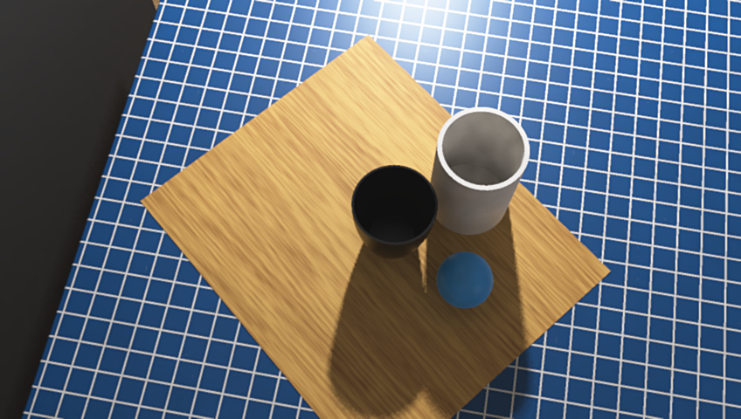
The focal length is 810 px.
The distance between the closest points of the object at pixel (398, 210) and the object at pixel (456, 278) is 0.03 m.
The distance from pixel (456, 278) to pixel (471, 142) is 0.15 m.
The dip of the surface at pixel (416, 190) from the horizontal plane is 83°.
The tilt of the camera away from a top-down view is 22°.
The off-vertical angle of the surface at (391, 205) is 17°.
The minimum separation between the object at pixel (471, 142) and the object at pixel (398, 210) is 0.01 m.
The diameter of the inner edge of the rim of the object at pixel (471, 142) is 0.08 m.
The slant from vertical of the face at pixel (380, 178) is 4°.
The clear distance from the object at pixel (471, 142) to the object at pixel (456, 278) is 0.03 m.
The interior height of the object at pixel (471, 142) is 0.12 m.
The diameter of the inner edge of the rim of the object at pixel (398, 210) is 0.08 m.
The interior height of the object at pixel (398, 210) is 0.09 m.
